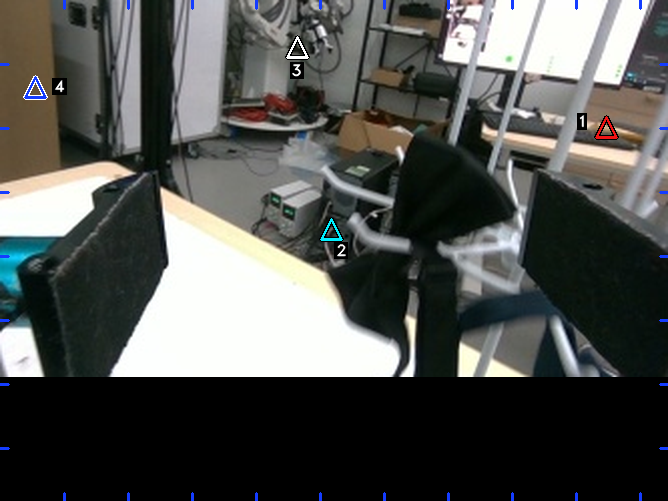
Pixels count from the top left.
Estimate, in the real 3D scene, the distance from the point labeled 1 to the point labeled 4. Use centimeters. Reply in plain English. The segment joining the point labeled 1 and the point labeled 4 has a length of 219 cm.
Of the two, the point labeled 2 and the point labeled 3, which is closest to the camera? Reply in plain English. Comparing how far the point labeled 2 and the point labeled 3 are from the camera, the nearer is the point labeled 2.
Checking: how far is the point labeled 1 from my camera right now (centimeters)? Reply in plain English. From the lens, the point labeled 1 is about 151 cm away.
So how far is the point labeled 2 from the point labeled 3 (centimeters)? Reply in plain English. Taking depth into account, the point labeled 2 and the point labeled 3 are 171 cm apart.
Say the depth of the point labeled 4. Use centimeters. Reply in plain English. Relative to the camera, the point labeled 4 sits at a depth of 173 cm.
